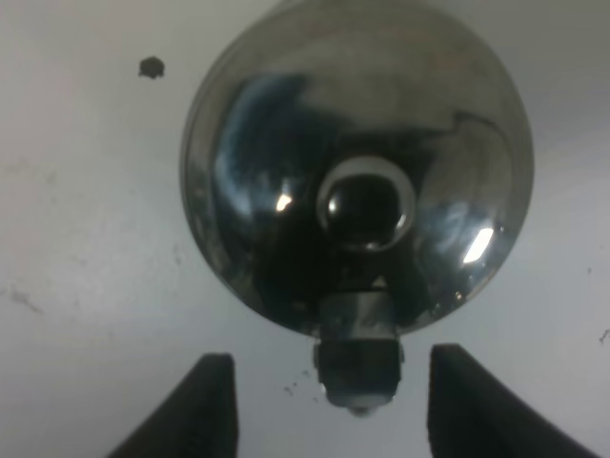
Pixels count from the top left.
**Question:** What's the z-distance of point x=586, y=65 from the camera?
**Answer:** Around 20.7 cm.

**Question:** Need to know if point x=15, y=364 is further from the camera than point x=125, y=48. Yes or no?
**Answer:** Yes.

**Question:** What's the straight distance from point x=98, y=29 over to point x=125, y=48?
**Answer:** Around 1.1 cm.

